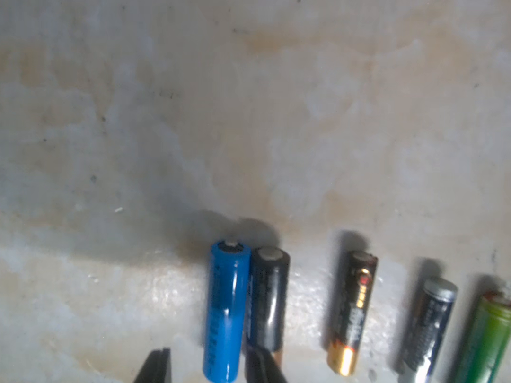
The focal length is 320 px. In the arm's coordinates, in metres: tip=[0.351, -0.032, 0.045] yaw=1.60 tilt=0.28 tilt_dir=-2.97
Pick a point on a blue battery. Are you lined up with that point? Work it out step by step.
Blue battery: pixel (229, 267)
Spot straight below the gripper: (219, 329)
Error right in the image: about 0.003 m
Error up in the image: about 0.022 m
Image right, in the arm's axes = (cos(yaw), sin(yaw)) = (cos(1.60), sin(1.60)) = (-0.029, 1.000)
Image up, in the arm's axes = (-sin(yaw), cos(yaw)) = (-1.000, -0.029)
Move = error right * image right + error up * image up = 0.003 * (-0.029, 1.000) + 0.022 * (-1.000, -0.029) = (-0.022, 0.002) m
Target = tip + move = (0.351, -0.032) + (-0.022, 0.002) = (0.329, -0.030) m
Length of the move = sqrt((-0.022)^2 + 0.002^2) = 0.022 m
Lined up (within 0.02 m)? 0.022 >= 0.02, so no
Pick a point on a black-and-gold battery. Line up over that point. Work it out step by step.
Black-and-gold battery: pixel (270, 261)
Spot straight below the gripper: (219, 329)
Error right in the image: about 0.017 m
Error up in the image: about 0.023 m
Image right, in the arm's axes = (cos(yaw), sin(yaw)) = (cos(1.60), sin(1.60)) = (-0.029, 1.000)
Image up, in the arm's axes = (-sin(yaw), cos(yaw)) = (-1.000, -0.029)
Move = error right * image right + error up * image up = 0.017 * (-0.029, 1.000) + 0.023 * (-1.000, -0.029) = (-0.023, 0.016) m
Target = tip + move = (0.351, -0.032) + (-0.023, 0.016) = (0.328, -0.016) m
Length of the move = sqrt((-0.023)^2 + 0.016^2) = 0.028 m
Lined up to begin with (within 0.02 m)? 0.028 >= 0.02, so no
